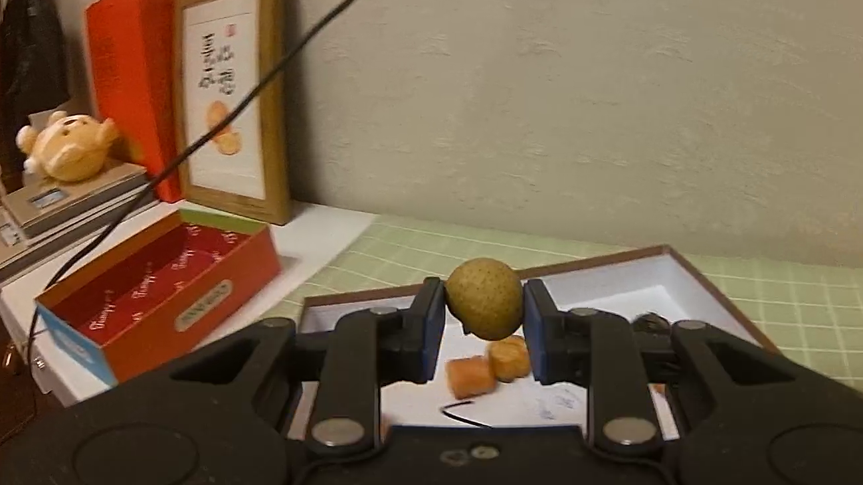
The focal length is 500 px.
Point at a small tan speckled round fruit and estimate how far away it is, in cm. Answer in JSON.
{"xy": [484, 296], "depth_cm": 14.3}
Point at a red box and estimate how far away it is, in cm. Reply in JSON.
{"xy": [130, 23], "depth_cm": 61.9}
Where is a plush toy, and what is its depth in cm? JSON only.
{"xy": [71, 149], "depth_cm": 60.3}
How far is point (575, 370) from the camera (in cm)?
10.0
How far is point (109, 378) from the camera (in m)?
0.301
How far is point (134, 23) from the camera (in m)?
0.616
